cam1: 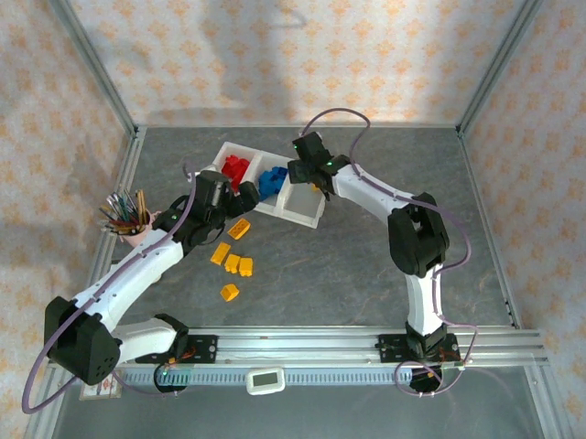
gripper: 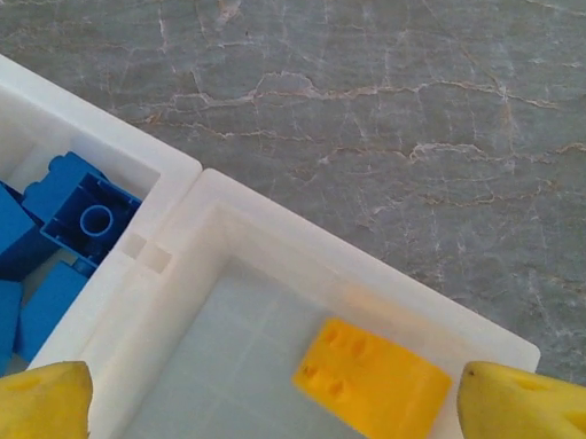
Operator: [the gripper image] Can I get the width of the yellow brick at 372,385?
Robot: 3.5 centimeters
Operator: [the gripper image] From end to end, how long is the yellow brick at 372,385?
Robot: 5.4 centimeters
